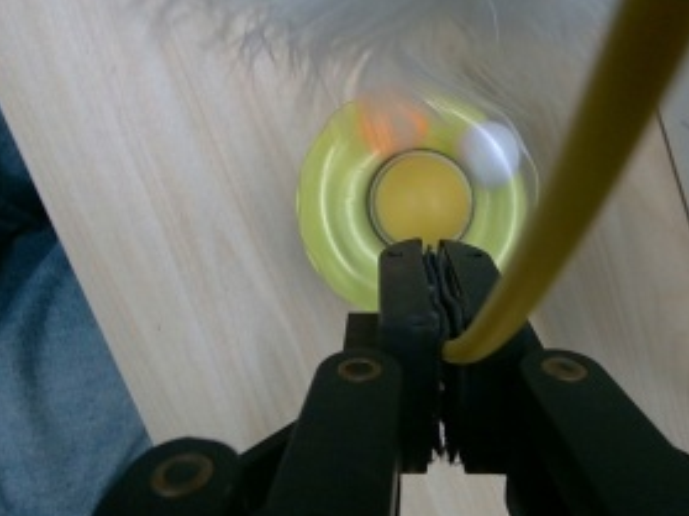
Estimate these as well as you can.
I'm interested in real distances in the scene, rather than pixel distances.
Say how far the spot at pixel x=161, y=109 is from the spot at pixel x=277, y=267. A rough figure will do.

~84 millimetres.

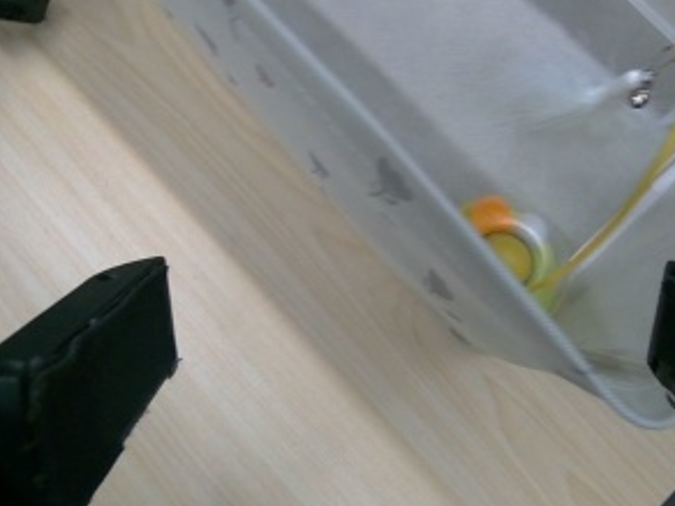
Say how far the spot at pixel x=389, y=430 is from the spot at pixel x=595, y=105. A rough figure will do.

~277 millimetres.

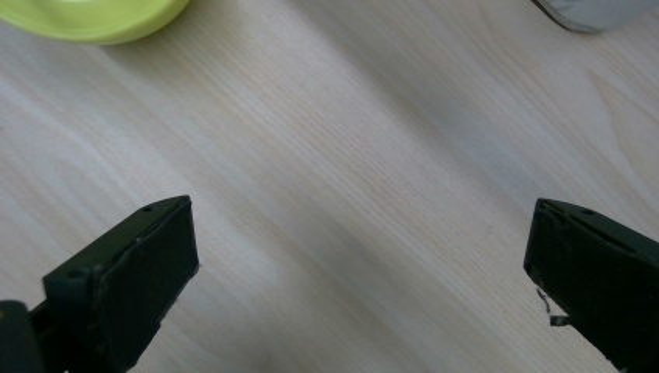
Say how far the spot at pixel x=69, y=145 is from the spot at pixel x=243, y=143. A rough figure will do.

~75 millimetres.

